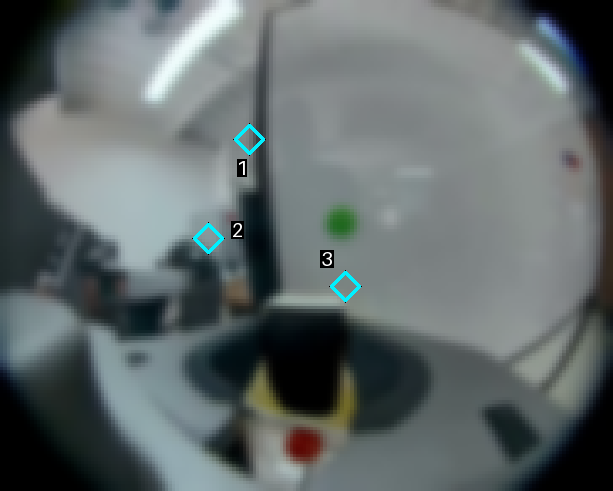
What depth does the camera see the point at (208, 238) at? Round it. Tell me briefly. The depth is 1.9 metres.
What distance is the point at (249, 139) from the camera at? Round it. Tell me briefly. About 2.5 metres from the camera.
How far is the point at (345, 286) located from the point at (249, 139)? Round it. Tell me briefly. ~3.4 metres
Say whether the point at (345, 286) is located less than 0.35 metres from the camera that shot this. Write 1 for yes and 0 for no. 1
